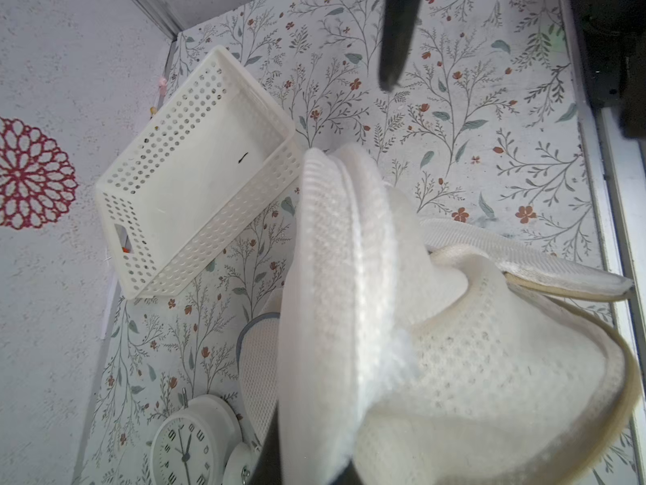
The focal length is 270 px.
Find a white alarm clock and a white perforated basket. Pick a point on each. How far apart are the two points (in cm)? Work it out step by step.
White alarm clock: at (196, 440), depth ≈ 34.1 cm
White perforated basket: at (212, 159), depth ≈ 50.0 cm
Difference in the image plane ≈ 37.7 cm
Depth difference = 50.0 - 34.1 = 15.9 cm
Distance = √(difference in the image plane² + depth difference²) = √(37.7² + 15.9²) = 40.9 cm
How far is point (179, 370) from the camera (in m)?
0.427
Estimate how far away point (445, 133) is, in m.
0.359
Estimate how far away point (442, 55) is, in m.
0.385
